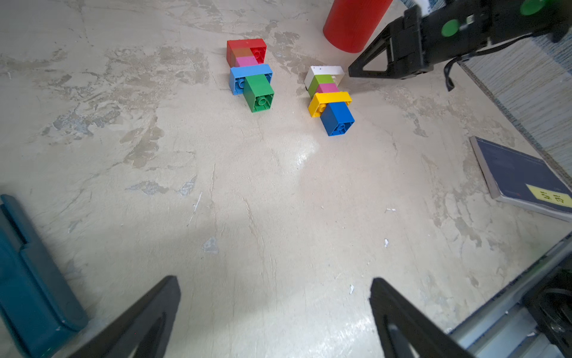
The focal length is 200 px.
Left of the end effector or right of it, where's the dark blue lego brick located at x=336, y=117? right
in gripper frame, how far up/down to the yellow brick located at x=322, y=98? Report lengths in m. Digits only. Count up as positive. 0.044
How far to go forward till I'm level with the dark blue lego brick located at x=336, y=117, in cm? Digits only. 24.2
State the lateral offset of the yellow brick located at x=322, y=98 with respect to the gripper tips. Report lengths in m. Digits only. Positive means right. 0.070
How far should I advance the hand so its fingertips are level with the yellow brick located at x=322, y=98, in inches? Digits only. 10.4
